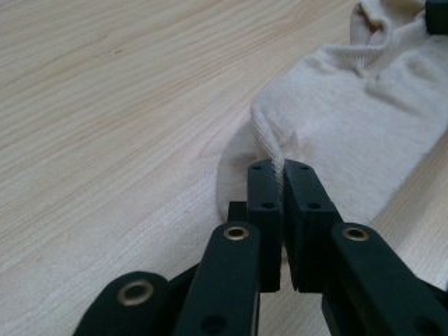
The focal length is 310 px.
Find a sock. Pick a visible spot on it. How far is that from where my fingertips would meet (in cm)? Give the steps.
Where the fingertips would meet: at (273, 188), depth ≈ 11.4 cm
Sock: at (352, 115), depth ≈ 14.8 cm
Forward = object depth - fingertip depth = 14.8 - 11.4 = 3.4 cm
Right of the fingertips ≈ 4.1 cm
Down from the fingertips ≈ -3.3 cm
Straight-line distance = √(forward² + right² + down²) = √(3.4² + 4.1² + (-3.3)²) = 6.3 cm
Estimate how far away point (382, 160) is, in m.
0.129
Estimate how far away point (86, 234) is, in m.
0.142
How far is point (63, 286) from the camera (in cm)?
13.0
